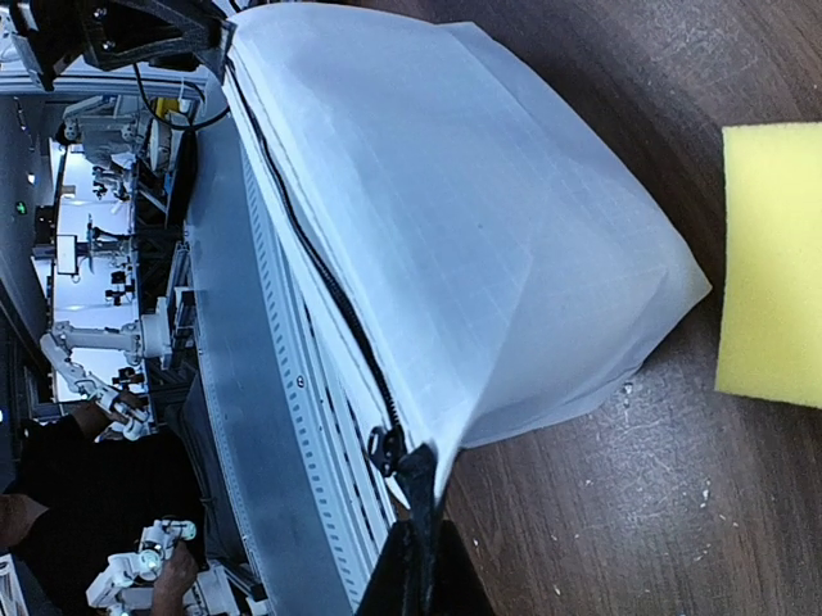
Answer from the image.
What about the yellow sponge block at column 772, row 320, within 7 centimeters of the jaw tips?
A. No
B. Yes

A.

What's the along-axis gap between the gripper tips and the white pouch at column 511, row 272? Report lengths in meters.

0.018 meters

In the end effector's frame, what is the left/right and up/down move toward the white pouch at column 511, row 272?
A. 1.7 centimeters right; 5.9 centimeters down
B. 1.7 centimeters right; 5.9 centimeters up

B.

